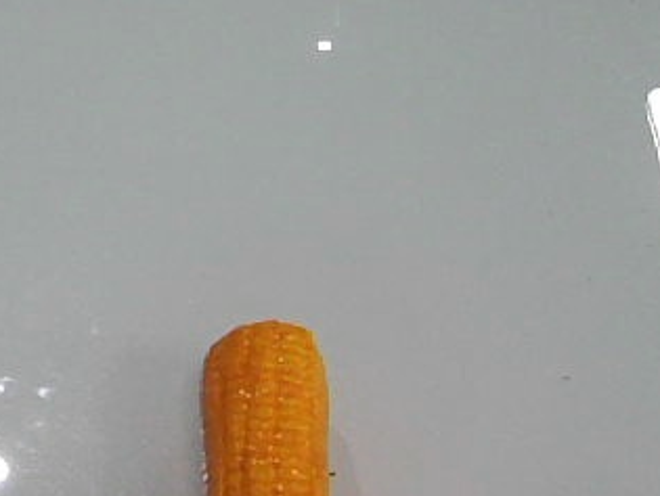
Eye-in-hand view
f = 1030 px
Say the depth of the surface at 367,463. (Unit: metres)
0.372 m
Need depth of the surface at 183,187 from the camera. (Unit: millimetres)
458 mm
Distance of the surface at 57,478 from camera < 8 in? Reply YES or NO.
NO
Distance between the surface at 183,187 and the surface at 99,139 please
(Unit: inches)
2.0 in
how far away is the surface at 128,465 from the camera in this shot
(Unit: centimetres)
36.3 cm
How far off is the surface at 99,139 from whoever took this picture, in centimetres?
47.6 cm
